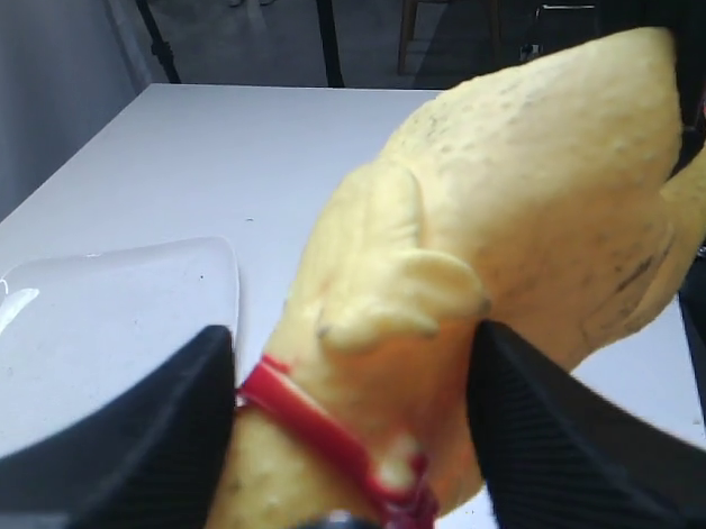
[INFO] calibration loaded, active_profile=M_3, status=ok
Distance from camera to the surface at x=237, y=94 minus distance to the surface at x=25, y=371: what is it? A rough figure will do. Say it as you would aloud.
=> three hundred forty-one millimetres
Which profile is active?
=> The active profile is M_3.
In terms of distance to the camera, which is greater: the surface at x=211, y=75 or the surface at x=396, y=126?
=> the surface at x=211, y=75
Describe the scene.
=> A soft-looking yellow object with a red band is close to the camera, between two dark, blurry gripper fingers. Behind it is a white table with a shallow white tray on the left. Some dark legs and furniture legs can be seen beyond the table.
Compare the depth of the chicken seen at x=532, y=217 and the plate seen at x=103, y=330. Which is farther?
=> the plate
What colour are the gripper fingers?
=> The gripper fingers are black.
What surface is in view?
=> A white tabletop
